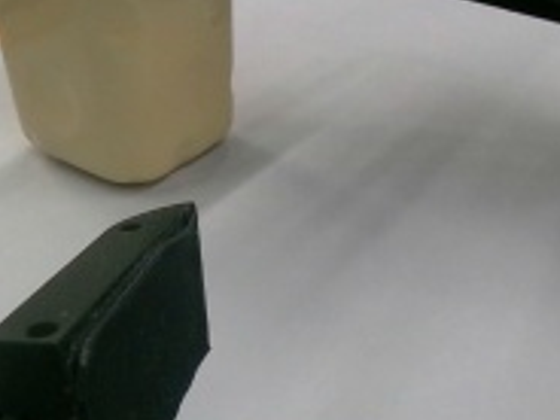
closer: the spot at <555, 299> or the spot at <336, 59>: the spot at <555, 299>
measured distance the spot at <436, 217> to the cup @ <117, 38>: 16.3 cm
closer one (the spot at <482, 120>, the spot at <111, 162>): the spot at <111, 162>
